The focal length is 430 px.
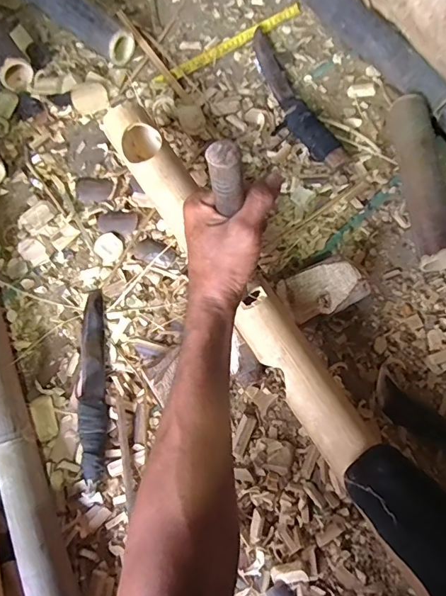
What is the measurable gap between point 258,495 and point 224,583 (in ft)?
0.924

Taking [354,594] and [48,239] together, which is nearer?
[354,594]

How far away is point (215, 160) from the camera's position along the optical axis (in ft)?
1.043

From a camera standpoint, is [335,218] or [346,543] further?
[335,218]

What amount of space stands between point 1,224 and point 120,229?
18.6 centimetres

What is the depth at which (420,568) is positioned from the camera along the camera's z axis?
1.441ft

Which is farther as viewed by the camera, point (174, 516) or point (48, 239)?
point (48, 239)

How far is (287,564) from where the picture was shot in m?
0.535

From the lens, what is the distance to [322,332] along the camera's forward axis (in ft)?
2.065

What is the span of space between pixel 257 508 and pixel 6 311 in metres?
0.447

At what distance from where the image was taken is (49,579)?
1.575 ft

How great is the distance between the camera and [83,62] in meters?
0.745

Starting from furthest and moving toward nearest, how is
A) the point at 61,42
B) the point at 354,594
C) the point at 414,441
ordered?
the point at 61,42 → the point at 414,441 → the point at 354,594

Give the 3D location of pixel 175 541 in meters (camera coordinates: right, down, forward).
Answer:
(-0.031, 0.159, 0.276)

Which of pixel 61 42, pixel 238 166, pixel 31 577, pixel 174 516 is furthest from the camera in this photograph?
pixel 61 42

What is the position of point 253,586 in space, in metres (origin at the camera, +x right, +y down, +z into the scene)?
(0.039, 0.363, 0.533)

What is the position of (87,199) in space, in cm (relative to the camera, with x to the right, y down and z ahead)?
(-21.2, -15.3, 67.8)

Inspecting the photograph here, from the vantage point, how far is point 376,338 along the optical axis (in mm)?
631

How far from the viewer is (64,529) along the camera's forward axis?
535 mm

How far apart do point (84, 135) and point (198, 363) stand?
1.742 feet

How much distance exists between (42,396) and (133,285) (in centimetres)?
19.9

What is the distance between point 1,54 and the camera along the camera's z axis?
68.1 centimetres

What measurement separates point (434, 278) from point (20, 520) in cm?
64.5
